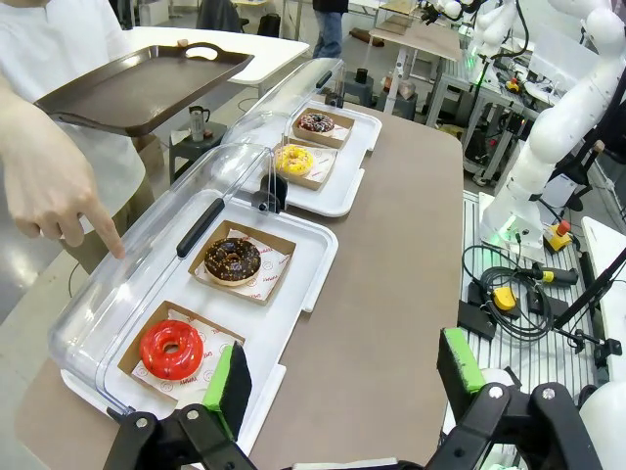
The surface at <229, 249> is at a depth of 58.2 centimeters.
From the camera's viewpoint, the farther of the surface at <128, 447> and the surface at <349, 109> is the surface at <349, 109>.
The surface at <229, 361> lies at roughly 11.9 centimeters from the camera.
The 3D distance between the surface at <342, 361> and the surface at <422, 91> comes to 331.7 centimeters.
